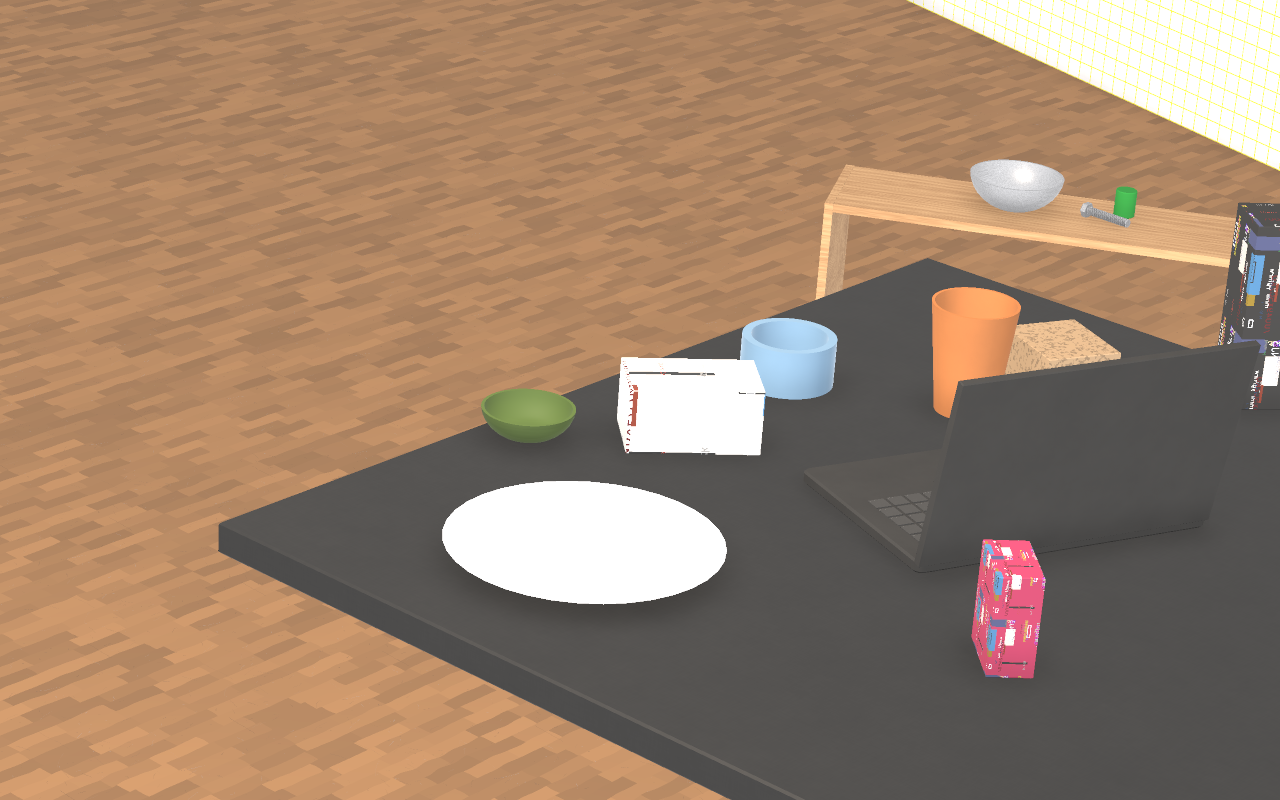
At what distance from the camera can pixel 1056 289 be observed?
6110 millimetres

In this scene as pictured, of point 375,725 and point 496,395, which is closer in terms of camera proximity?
point 496,395

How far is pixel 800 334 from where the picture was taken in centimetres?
328.3

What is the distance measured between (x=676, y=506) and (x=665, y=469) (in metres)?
0.12

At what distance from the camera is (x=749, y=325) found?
326.3cm

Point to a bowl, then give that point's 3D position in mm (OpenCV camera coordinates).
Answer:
(528, 414), at (-105, 14, 3124)

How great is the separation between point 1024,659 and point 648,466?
48.7cm

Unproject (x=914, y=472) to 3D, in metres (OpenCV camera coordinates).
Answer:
(0.252, 0.067, 3.050)

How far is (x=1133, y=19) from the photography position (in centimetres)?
715.8

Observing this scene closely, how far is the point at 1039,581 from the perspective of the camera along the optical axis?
2676 millimetres

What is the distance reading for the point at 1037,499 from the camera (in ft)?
9.48

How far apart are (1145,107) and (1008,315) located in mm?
4068

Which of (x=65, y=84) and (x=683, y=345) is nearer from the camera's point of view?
(x=683, y=345)

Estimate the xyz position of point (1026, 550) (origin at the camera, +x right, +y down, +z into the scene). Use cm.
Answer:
(31.7, 12.3, 272.2)

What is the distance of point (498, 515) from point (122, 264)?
3125 mm

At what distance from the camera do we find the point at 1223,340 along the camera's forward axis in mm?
3302

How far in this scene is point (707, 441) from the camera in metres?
3.08

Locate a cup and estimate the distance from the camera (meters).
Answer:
(969, 338), 3.157 meters

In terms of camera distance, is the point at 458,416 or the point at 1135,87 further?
the point at 1135,87
